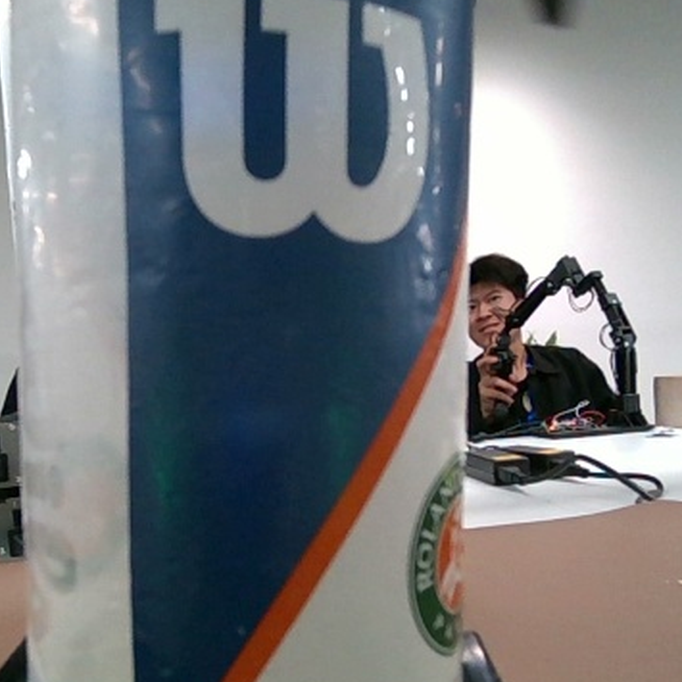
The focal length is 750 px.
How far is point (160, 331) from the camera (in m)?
0.093
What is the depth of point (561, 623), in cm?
39.0
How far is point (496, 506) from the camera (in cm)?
73.9
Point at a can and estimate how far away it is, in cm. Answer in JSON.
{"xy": [237, 116], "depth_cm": 8.9}
